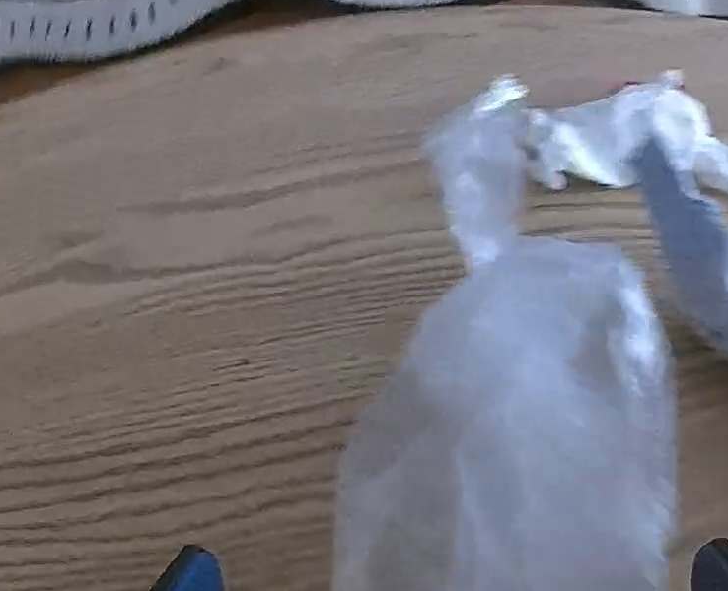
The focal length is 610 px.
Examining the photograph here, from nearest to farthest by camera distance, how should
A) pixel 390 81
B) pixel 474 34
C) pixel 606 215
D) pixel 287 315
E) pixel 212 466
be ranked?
1. pixel 212 466
2. pixel 287 315
3. pixel 606 215
4. pixel 390 81
5. pixel 474 34

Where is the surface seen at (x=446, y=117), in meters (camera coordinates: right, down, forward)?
(0.036, -0.084, 0.274)

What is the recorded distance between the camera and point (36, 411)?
0.599 ft

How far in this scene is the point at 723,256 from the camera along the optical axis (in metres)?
0.154

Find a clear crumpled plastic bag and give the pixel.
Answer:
(506, 472)

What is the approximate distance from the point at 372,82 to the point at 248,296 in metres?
0.154

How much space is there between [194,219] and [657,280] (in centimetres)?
17.8

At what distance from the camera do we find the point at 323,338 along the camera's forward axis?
190mm

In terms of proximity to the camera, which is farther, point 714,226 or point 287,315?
point 287,315

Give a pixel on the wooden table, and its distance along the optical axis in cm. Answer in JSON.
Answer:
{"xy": [53, 354], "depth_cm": 19.9}

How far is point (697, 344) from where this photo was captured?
174mm

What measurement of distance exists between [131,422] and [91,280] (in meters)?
0.074

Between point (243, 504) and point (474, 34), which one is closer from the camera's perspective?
point (243, 504)

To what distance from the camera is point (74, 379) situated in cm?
18.9

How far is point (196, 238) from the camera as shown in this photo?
0.230 metres

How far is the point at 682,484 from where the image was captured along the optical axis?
143mm

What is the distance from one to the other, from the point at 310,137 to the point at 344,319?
4.44 inches

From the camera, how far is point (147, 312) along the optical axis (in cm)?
20.6

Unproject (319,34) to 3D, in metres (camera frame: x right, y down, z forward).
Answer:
(-0.032, -0.164, 0.355)
